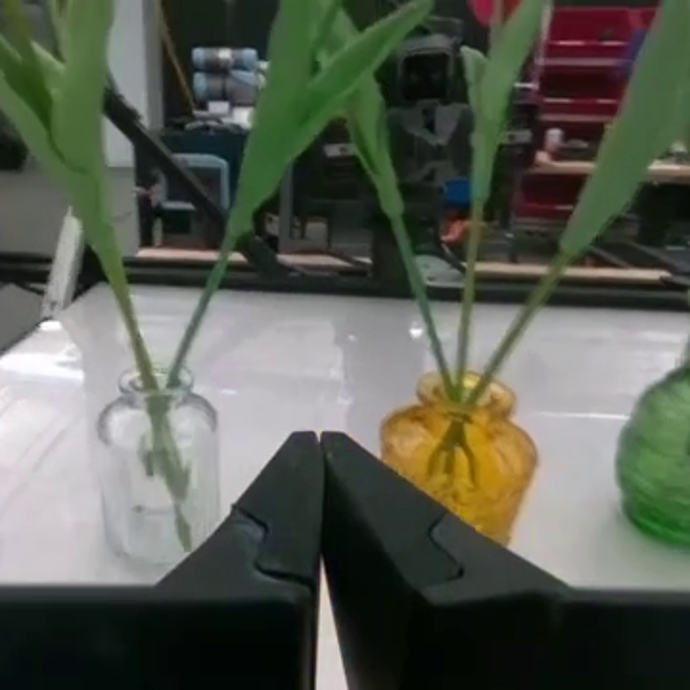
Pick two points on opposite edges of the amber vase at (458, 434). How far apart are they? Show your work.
True span ≈ 6.0 cm
Edge pixels: (417, 404), (528, 486)
Span in pixels = √((528 - 417)² + (486 - 404)²) = 138 px
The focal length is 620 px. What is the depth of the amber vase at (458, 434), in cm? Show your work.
Depth = focal length · true span / span in pixels = 620 · 6.0 / 138 = 27.0 cm
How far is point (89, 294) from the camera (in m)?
0.713
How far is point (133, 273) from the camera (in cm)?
75.9
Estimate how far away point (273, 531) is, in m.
0.068
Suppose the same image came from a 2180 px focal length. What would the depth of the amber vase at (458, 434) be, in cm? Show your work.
Depth = focal length · true span / span in pixels = 2180 · 6.0 / 138 = 94.8 cm
